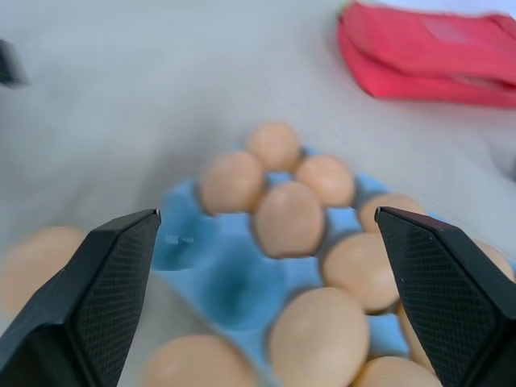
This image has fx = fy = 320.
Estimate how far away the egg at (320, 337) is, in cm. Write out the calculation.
True size ≈ 4.4 cm
Edge pixels: (269, 337), (368, 337)
Apparent size = 368 − 269 = 99 px
Depth = focal length × true size / apparent size = 320 × 4.4 / 99 = 14.2 cm
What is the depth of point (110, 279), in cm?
6.6
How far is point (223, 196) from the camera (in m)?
0.198
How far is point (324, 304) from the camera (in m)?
0.140
